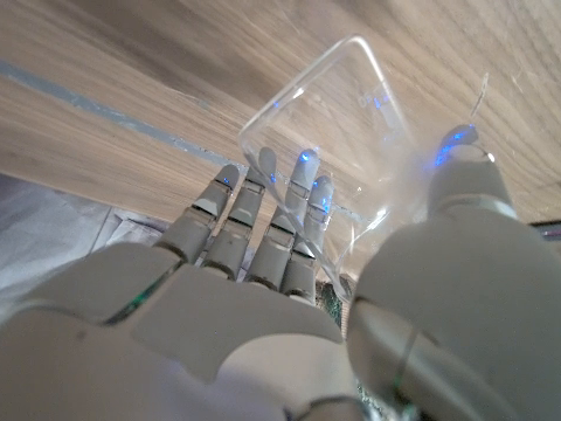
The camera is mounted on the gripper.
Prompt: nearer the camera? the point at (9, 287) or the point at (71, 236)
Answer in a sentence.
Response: The nearer one is the point at (9, 287).

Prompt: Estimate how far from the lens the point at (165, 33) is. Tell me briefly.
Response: Estimated at 171 mm.

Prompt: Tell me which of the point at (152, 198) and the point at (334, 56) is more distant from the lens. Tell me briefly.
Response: Looks like the point at (152, 198).

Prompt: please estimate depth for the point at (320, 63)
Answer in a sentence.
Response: It's about 166 mm away.

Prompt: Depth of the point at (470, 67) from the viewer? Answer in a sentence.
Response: The camera is 172 mm from the point at (470, 67).

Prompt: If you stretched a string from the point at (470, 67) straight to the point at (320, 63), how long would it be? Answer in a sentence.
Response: My estimate is 98 mm.

